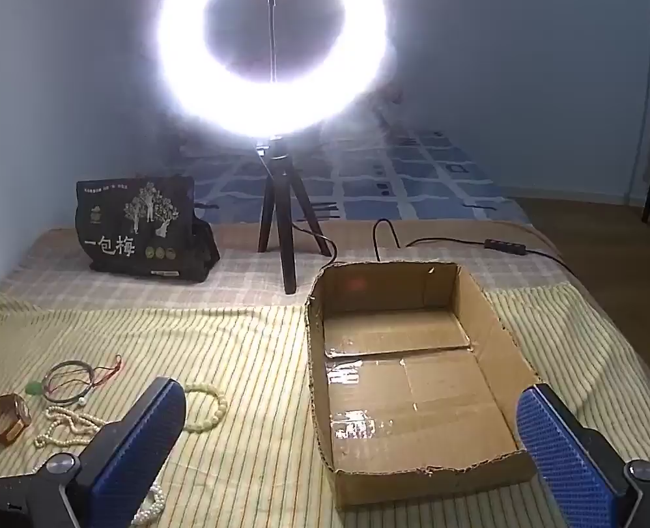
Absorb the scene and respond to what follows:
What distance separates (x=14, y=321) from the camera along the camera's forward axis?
45.2cm

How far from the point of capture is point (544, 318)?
1.428 ft

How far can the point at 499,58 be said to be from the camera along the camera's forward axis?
1509 millimetres

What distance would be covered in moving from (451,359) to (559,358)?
12.5 centimetres

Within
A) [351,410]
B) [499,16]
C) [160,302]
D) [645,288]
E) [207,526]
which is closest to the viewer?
[207,526]

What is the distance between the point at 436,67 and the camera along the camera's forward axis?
1.563 meters

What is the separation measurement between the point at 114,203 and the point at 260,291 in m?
0.268

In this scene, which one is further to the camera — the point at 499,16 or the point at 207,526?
the point at 499,16

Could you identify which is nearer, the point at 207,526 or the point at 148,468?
the point at 148,468

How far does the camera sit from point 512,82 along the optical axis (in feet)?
5.116

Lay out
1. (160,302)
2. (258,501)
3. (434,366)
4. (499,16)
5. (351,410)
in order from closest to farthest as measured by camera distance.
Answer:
(258,501) → (351,410) → (434,366) → (160,302) → (499,16)

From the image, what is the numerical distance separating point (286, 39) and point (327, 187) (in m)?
0.532

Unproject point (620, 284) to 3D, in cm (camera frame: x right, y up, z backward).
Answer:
(101.8, -7.3, -111.4)

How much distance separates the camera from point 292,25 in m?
0.419

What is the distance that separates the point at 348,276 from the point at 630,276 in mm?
1291

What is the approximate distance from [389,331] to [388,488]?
217 millimetres

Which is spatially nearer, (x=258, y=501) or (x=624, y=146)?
(x=258, y=501)

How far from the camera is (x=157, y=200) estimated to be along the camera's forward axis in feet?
1.734

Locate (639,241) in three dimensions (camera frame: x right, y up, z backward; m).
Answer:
(1.397, 0.103, -1.382)

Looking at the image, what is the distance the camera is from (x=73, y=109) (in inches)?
29.57

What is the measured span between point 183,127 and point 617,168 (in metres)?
2.076

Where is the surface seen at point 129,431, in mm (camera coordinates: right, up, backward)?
(-46, -39, -80)

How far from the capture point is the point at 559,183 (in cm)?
177.2
